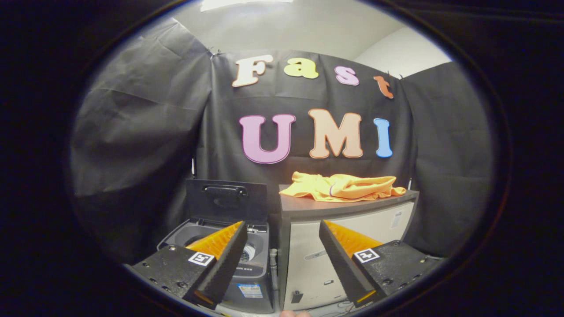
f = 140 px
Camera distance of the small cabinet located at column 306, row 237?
~0.240 m
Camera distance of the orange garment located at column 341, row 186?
~0.273 m
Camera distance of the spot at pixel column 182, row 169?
~0.589 m
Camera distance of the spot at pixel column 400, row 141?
~0.802 m
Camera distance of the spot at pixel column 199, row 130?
~0.656 m
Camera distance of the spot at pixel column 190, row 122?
~0.570 m
